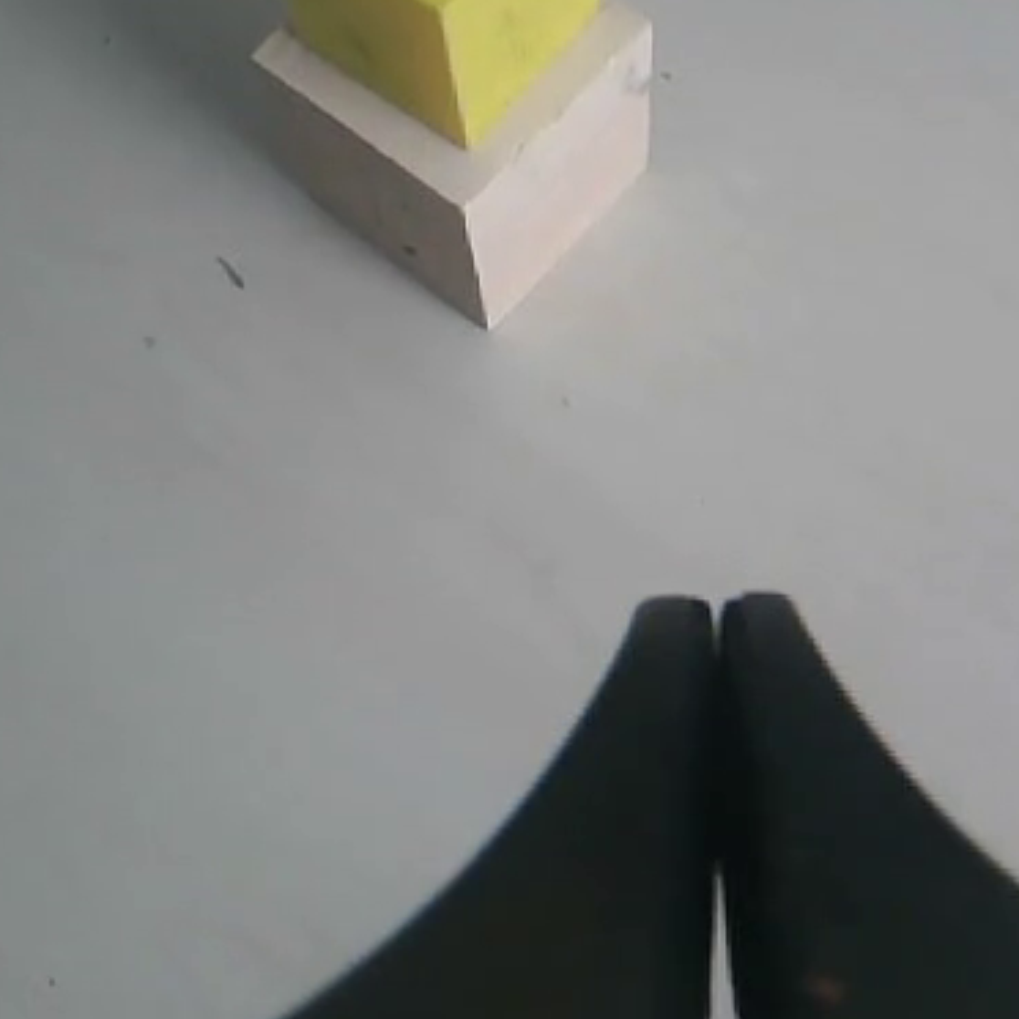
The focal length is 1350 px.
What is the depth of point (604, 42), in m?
0.379
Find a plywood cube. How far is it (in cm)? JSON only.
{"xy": [488, 217], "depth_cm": 37.3}
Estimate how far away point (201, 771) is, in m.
0.368
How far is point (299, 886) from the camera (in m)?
0.358
